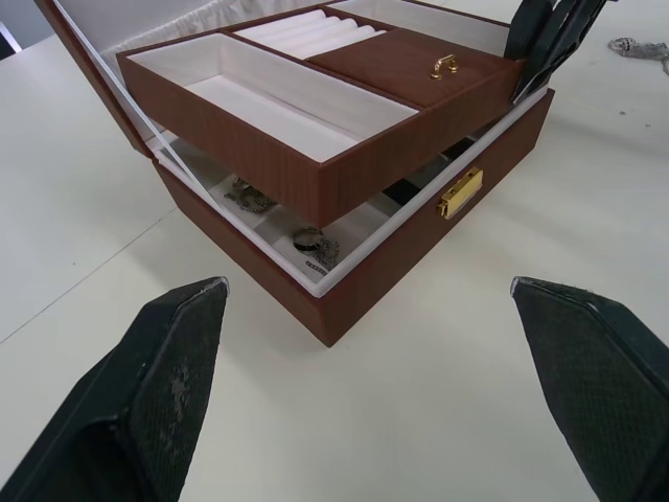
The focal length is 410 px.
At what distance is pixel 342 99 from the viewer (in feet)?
0.697

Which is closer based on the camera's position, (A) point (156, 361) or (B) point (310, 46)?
(A) point (156, 361)

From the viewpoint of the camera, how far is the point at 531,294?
0.089 m

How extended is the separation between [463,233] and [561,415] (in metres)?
0.207

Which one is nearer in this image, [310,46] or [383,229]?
[383,229]

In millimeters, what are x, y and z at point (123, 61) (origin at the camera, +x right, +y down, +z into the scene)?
(-113, -102, 221)

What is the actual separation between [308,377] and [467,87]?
0.567 feet

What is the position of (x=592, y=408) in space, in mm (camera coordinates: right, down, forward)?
(45, 28, 71)

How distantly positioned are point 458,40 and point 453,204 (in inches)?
5.47

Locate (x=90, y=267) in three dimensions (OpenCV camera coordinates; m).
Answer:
(-0.180, 0.012, 0.304)

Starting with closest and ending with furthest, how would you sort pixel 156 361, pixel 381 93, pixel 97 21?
pixel 156 361 → pixel 381 93 → pixel 97 21

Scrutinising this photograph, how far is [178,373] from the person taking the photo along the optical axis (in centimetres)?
7.0

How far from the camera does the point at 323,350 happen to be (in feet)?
0.792

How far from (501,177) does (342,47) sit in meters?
0.141

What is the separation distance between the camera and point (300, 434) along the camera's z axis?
0.216 meters

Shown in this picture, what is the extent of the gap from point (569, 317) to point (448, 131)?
0.468 ft

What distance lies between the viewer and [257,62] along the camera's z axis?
0.781 feet

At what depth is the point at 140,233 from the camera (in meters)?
0.317

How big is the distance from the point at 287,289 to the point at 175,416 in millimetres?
155

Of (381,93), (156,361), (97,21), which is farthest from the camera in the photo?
(97,21)

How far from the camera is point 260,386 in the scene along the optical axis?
23.4 centimetres

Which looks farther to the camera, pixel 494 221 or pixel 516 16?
pixel 494 221

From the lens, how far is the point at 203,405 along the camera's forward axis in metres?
0.085
